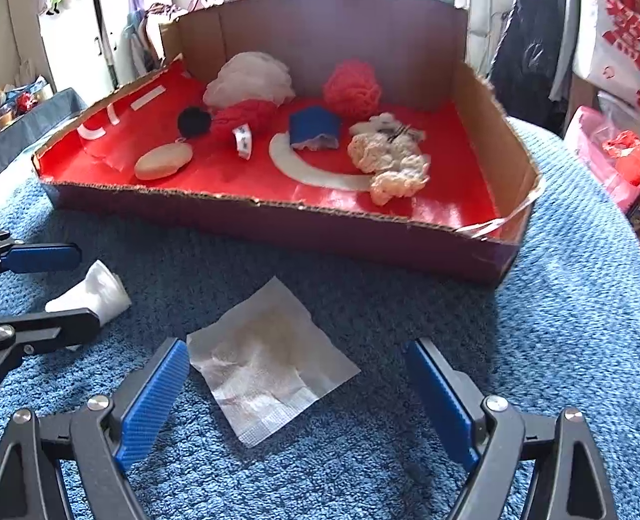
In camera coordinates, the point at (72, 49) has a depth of 88.9 centimetres.
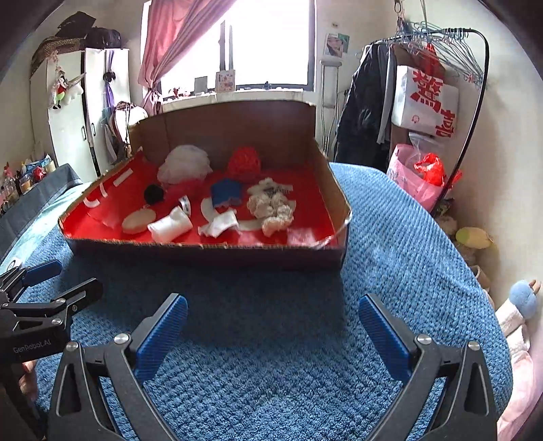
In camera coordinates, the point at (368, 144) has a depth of 97.1 centimetres.
